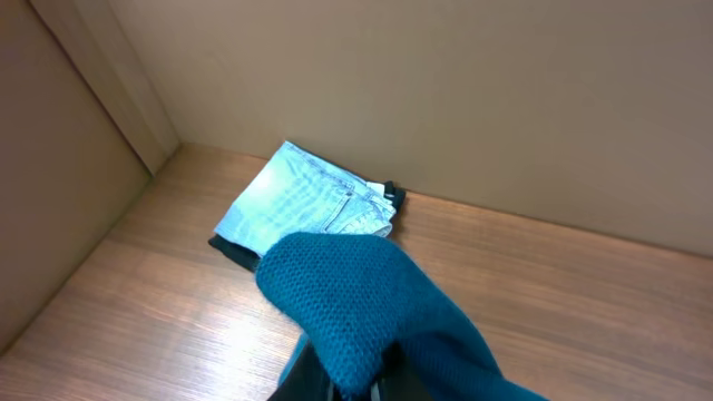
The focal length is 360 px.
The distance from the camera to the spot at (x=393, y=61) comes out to 20.5 inches.
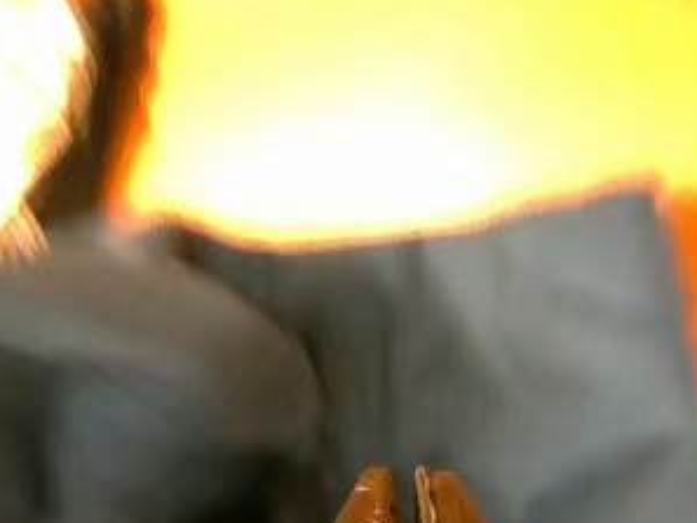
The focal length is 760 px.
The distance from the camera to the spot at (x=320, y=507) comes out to 14.0 inches.
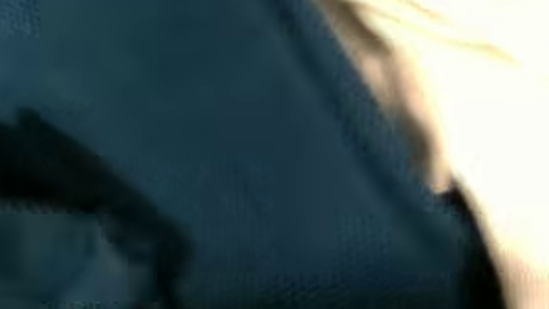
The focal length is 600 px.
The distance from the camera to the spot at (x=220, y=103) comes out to 3.7 inches.
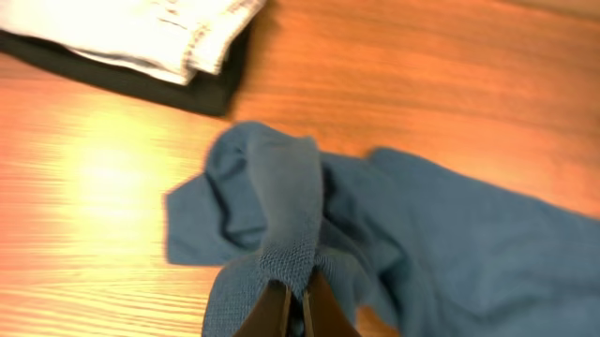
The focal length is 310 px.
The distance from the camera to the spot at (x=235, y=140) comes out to 14.7 inches.
